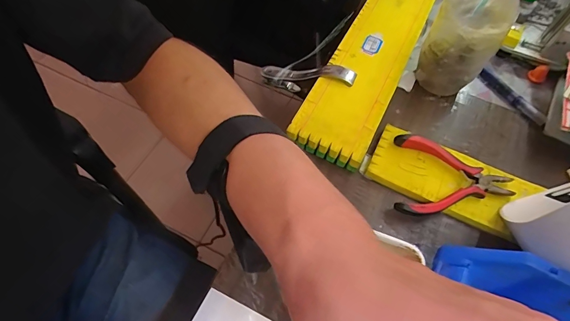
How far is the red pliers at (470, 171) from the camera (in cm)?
33.2
